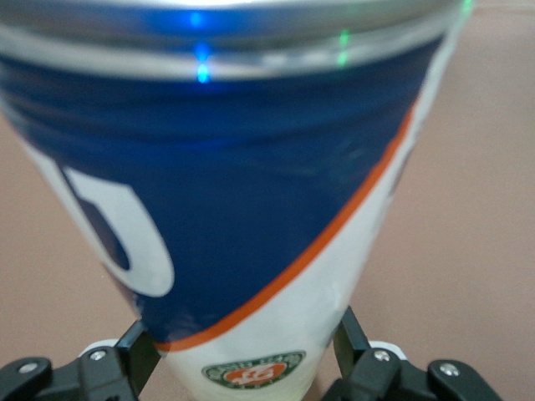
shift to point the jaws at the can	left 0.4 cm, up 8.7 cm
